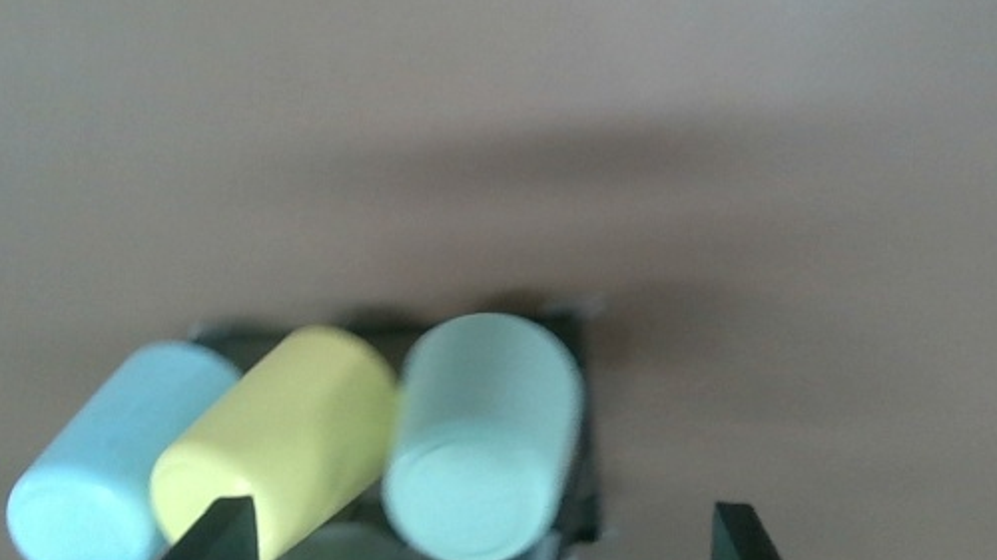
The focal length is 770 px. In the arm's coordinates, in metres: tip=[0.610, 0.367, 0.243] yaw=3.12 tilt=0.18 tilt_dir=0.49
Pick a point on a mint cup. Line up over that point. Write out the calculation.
Mint cup: pixel (485, 437)
Spot straight below the gripper: (592, 257)
Gap right in the image ≈ -0.026 m
Gap up in the image ≈ -0.034 m
Image right, in the arm's axes = (cos(yaw), sin(yaw)) = (cos(3.12), sin(3.12)) = (-1.000, 0.022)
Image up, in the arm's axes = (-sin(yaw), cos(yaw)) = (-0.022, -1.000)
Move = gap right * image right + gap up * image up = -0.026 * (-1.000, 0.022) + (-0.034) * (-0.022, -1.000) = (0.027, 0.033) m
Goal = tip + move = (0.610, 0.367) + (0.027, 0.033) = (0.637, 0.400) m
Length of the move = sqrt(0.027^2 + 0.033^2) = 0.043 m
Lined up before the move (within 0.02 m)? 0.043 >= 0.02, so no
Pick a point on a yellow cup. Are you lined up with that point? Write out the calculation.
Yellow cup: pixel (282, 445)
Spot straight below the gripper: (592, 257)
Gap right in the image ≈ -0.109 m
Gap up in the image ≈ -0.046 m
Image right, in the arm's axes = (cos(yaw), sin(yaw)) = (cos(3.12), sin(3.12)) = (-1.000, 0.022)
Image up, in the arm's axes = (-sin(yaw), cos(yaw)) = (-0.022, -1.000)
Move = gap right * image right + gap up * image up = -0.109 * (-1.000, 0.022) + (-0.046) * (-0.022, -1.000) = (0.110, 0.044) m
Goal = tip + move = (0.610, 0.367) + (0.110, 0.044) = (0.720, 0.411) m
Length of the move = sqrt(0.110^2 + 0.044^2) = 0.118 m
Lined up (within 0.02 m)? 0.118 >= 0.02, so no
